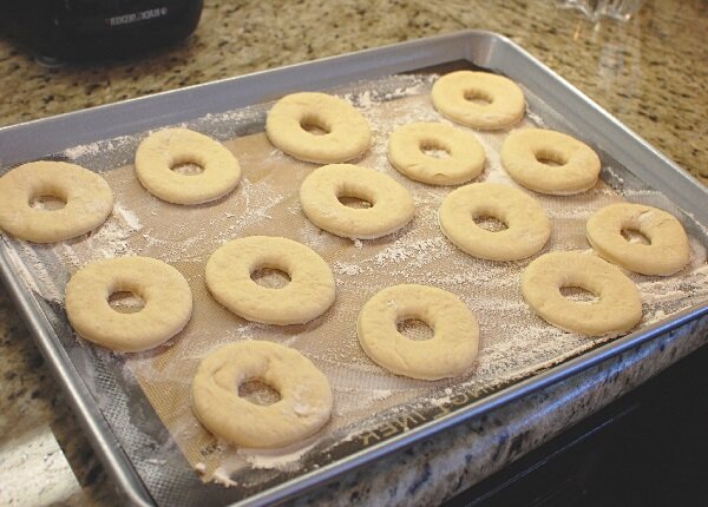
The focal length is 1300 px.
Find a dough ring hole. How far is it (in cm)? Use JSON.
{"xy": [259, 392], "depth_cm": 72.8}
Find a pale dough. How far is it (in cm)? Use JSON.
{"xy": [253, 416], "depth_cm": 68.9}
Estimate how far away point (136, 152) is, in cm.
87.1
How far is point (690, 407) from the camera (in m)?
0.880
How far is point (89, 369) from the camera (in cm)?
71.6
